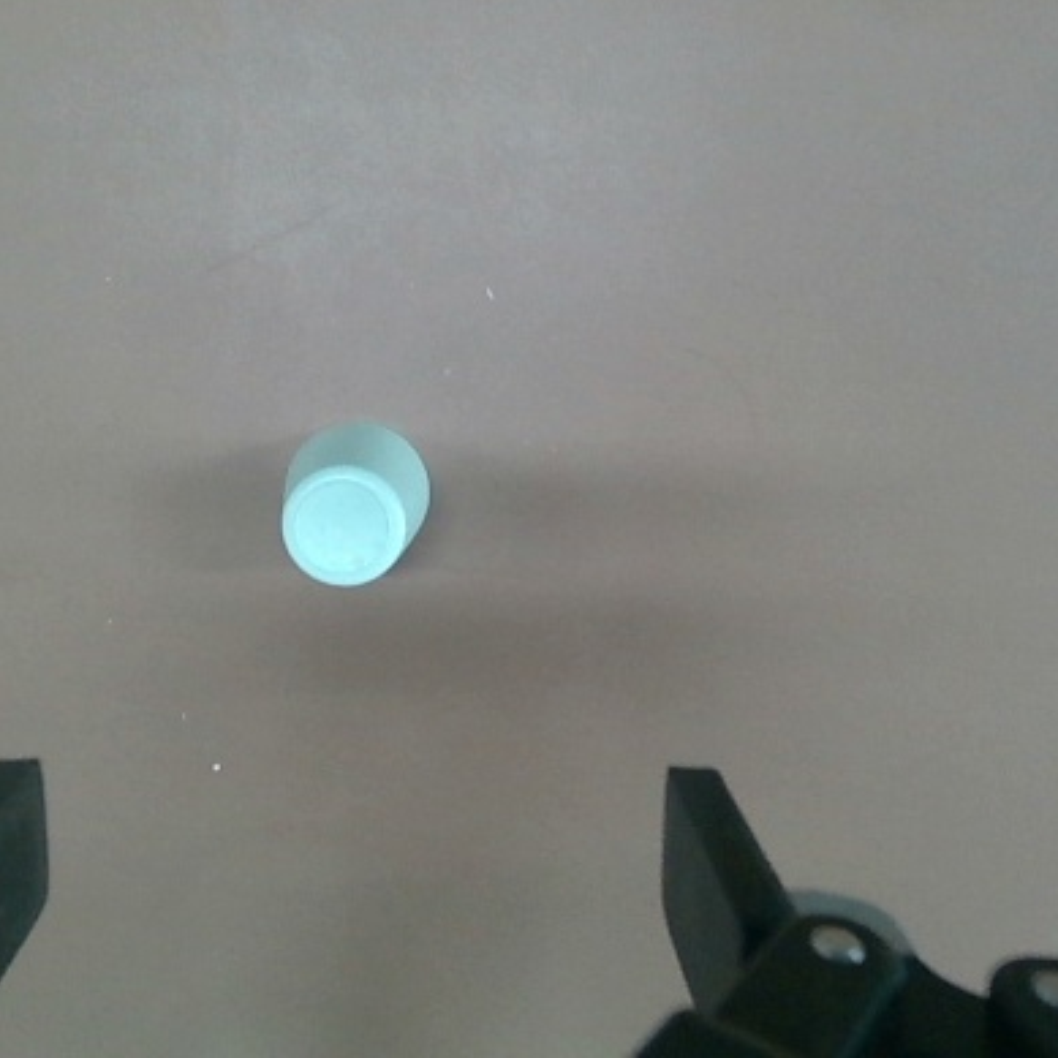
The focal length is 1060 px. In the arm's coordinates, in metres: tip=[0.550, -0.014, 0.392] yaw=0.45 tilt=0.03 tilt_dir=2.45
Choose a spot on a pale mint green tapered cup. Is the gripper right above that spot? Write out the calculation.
Pale mint green tapered cup: pixel (360, 480)
Going straight down, the gripper lands at: (418, 458)
Offset right in the image ≈ -0.024 m
Offset up in the image ≈ 0.001 m
Image right, in the arm's axes = (cos(yaw), sin(yaw)) = (cos(0.45), sin(0.45)) = (0.900, 0.435)
Image up, in the arm's axes = (-sin(yaw), cos(yaw)) = (-0.435, 0.900)
Move = offset right × image right + offset up × image up = -0.024 × (0.900, 0.435) + 0.001 × (-0.435, 0.900) = (-0.022, -0.010) m
Goal = tip + move = (0.550, -0.014) + (-0.022, -0.010) = (0.528, -0.024) m
Distance to move = √((-0.022)² + (-0.010)²) = 0.024 m
Lined up (within 0.02 m)? 0.024 ≥ 0.02, so no
